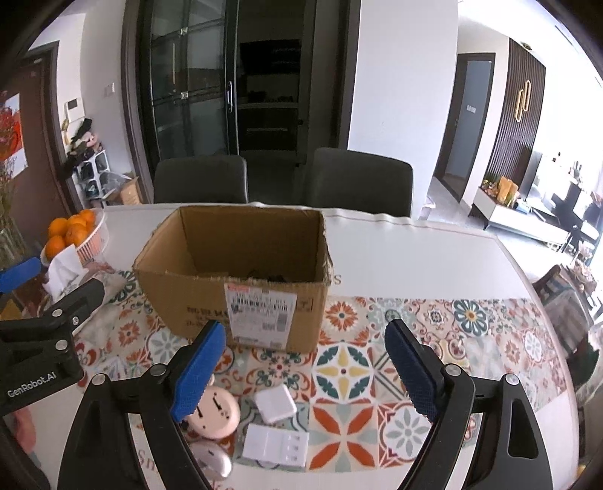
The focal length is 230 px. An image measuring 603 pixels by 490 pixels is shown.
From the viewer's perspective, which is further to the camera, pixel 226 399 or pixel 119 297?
pixel 119 297

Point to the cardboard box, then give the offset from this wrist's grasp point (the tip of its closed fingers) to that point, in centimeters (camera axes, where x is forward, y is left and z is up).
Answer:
(234, 264), offset (27.5, 12.8, 2.8)

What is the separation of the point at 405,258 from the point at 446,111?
1.239m

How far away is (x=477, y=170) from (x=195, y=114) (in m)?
2.914

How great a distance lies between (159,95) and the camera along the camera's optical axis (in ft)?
3.605

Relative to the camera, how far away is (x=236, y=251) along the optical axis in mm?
385

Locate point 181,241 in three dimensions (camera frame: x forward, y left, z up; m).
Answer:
(0.355, 0.209, 0.030)

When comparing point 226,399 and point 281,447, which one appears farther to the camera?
point 226,399

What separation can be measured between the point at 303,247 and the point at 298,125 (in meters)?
1.400

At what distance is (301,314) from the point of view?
25.1cm

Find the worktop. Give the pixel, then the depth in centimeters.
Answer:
(415,256), 50.4 centimeters

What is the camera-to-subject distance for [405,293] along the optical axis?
423mm

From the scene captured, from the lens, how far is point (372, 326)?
367 mm

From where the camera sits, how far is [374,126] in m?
1.165

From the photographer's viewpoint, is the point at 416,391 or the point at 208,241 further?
the point at 208,241

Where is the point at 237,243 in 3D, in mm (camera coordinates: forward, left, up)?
(372, 110, 26)

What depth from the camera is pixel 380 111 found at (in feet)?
3.605

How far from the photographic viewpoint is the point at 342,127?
3.909ft

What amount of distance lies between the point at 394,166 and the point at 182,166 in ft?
2.362
